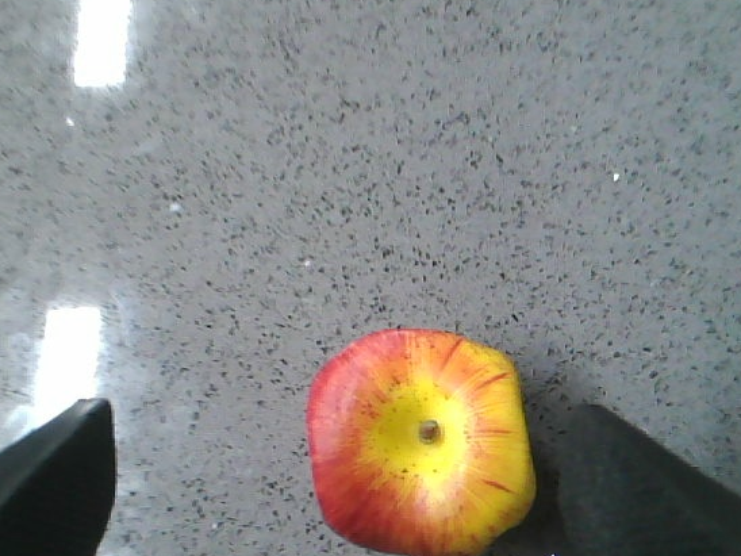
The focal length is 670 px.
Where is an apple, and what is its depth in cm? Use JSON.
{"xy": [422, 459], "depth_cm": 18.1}
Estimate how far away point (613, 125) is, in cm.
27.3
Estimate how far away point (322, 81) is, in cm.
29.5
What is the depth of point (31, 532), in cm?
8.7
